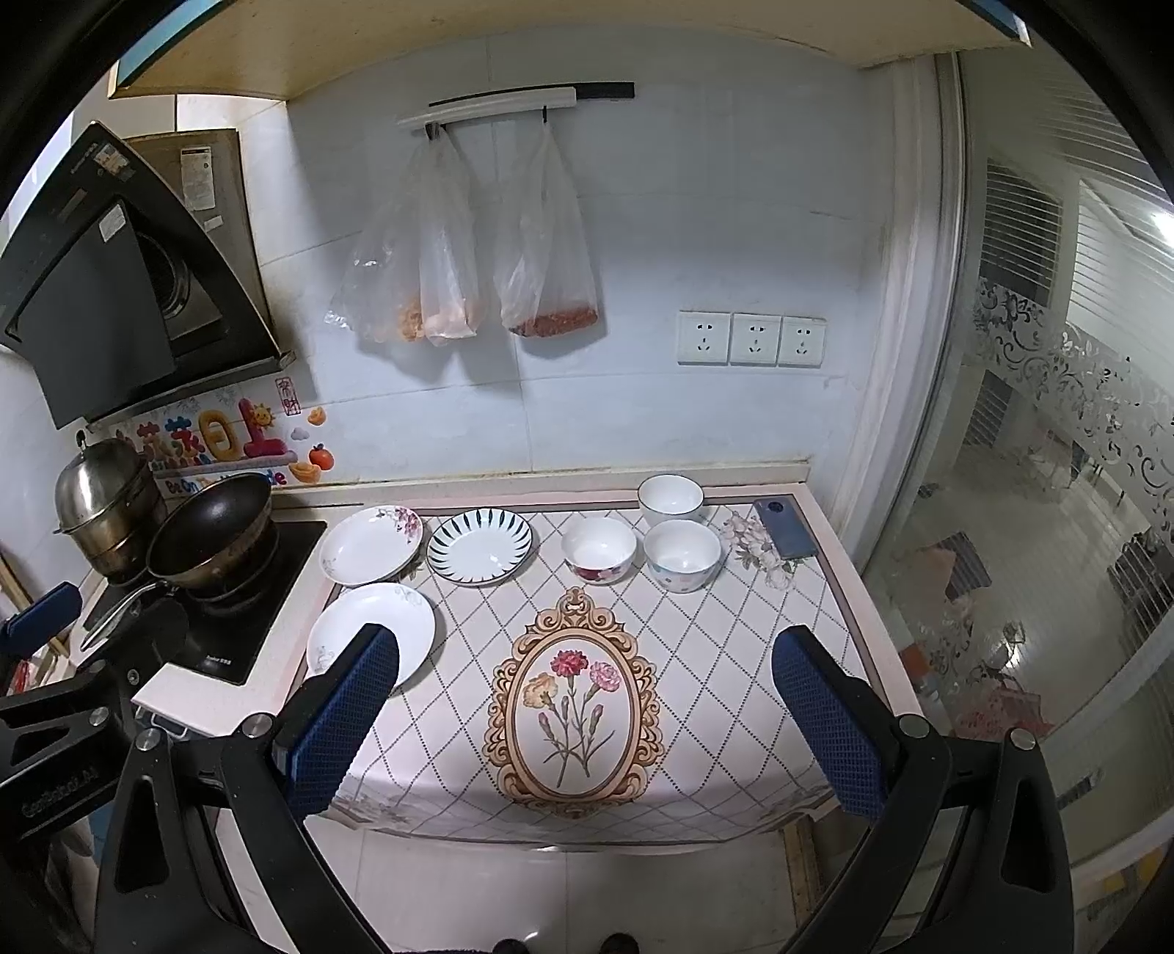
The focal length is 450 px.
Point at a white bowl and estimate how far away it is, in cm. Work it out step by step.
Pixel: (682, 551)
Edges: (646, 556), (721, 556)
Span in the image = 721 − 646 = 75 px
Real span ≈ 11.6 cm
Distance = focal length × real span / span in the image = 450 × 11.6 / 75 = 69.6 cm
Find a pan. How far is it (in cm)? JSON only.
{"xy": [213, 531], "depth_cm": 69.6}
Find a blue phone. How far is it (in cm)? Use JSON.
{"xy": [780, 518], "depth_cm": 76.5}
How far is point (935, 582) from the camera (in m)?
0.659
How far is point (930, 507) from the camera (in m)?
0.672
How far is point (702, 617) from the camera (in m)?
0.617
